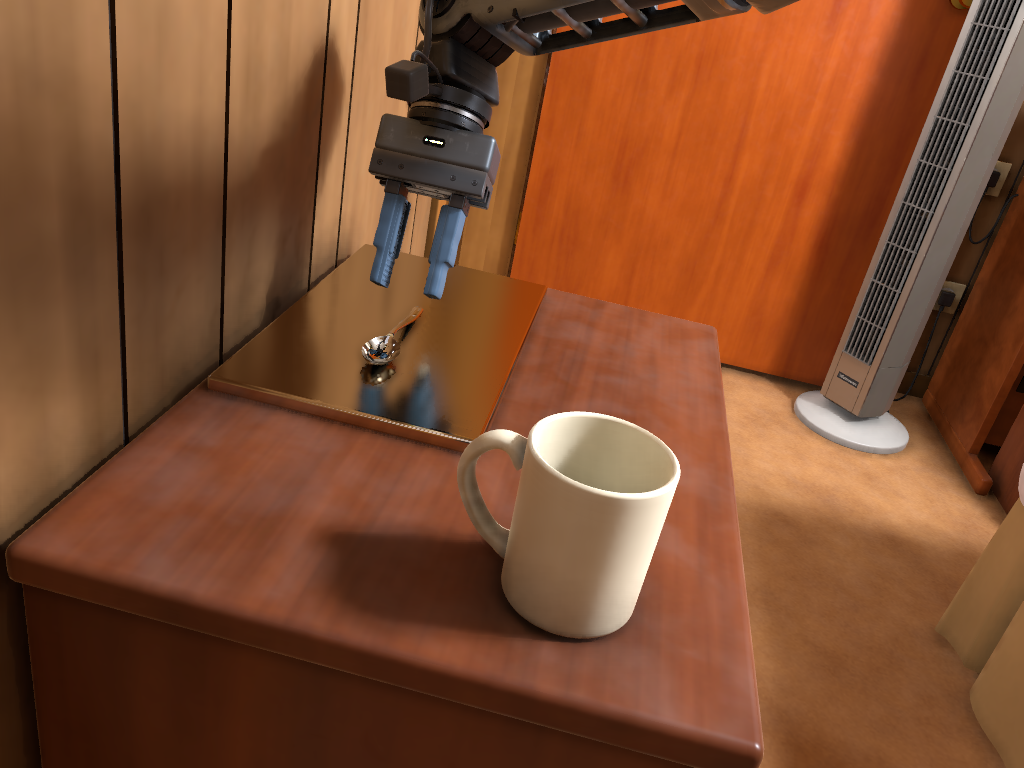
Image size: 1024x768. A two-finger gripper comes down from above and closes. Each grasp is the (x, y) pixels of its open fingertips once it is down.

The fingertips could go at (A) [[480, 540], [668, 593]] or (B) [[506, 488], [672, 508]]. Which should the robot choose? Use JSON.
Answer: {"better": "B", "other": "misses"}

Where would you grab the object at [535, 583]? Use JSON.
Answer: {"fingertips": [[509, 476], [675, 523]]}

